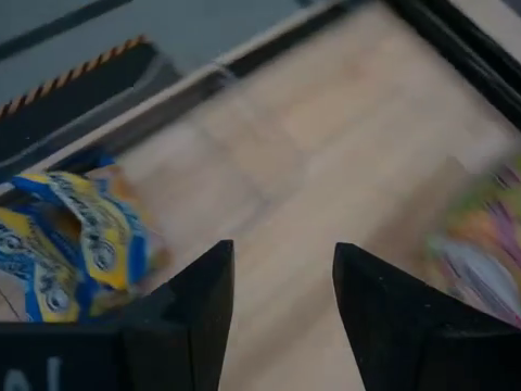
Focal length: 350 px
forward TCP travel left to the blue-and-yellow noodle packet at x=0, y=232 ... 122 millimeters
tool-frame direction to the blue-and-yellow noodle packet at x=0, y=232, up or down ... down
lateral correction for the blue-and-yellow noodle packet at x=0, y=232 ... left
